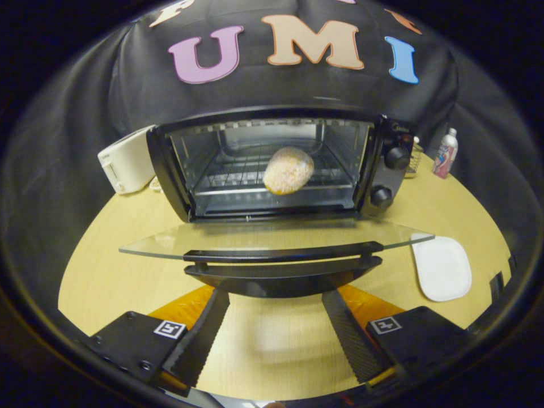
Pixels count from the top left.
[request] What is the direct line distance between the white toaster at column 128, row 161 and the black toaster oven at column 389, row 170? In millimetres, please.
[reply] 554 mm
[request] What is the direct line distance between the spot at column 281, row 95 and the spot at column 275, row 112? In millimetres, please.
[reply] 506 mm
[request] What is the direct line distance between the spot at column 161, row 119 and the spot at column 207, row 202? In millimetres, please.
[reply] 619 mm
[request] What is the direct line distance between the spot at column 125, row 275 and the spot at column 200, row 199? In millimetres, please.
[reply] 208 mm
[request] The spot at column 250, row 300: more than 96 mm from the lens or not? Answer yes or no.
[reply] Yes
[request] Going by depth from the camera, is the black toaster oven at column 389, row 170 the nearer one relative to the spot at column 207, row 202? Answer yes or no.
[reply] Yes
